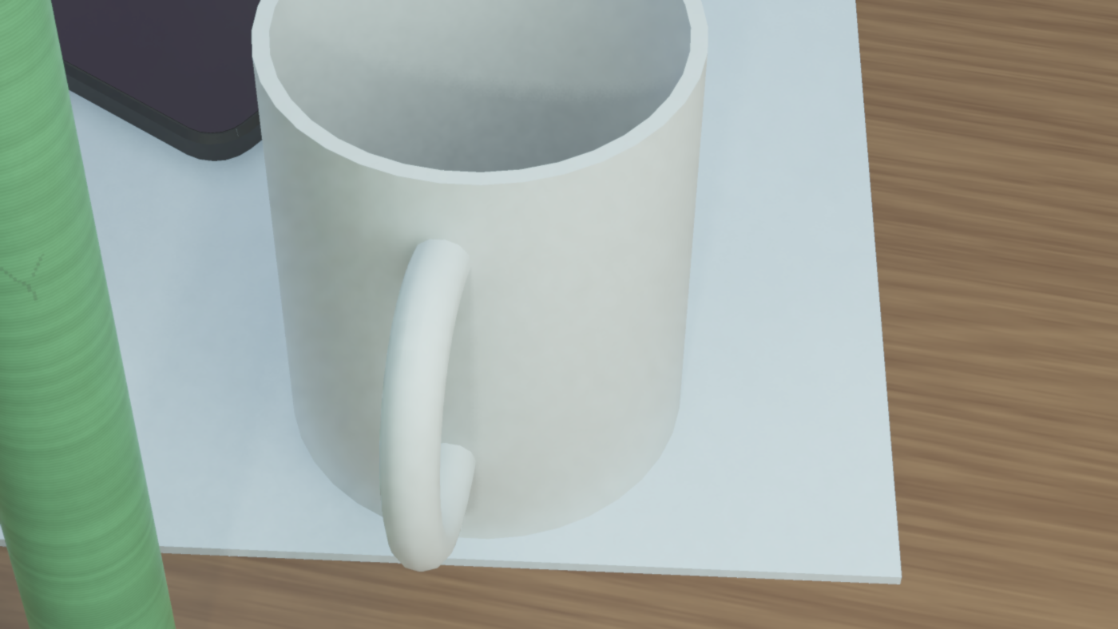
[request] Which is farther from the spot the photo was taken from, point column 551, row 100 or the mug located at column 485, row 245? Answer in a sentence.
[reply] Of the pair point column 551, row 100 and the mug located at column 485, row 245, the one farther out is point column 551, row 100.
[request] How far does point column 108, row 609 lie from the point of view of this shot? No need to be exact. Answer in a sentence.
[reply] In this image, the depth of point column 108, row 609 is roughly 36 cm.
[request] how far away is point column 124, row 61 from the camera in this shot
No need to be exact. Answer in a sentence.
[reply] From where the picture was taken, point column 124, row 61 is about 50 cm away.
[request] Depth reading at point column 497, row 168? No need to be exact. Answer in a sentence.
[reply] The camera is separated from point column 497, row 168 by 45 cm.
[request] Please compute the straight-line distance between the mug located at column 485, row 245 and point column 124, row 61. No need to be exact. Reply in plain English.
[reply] Straight-line distance, the mug located at column 485, row 245 to point column 124, row 61: 17 cm.
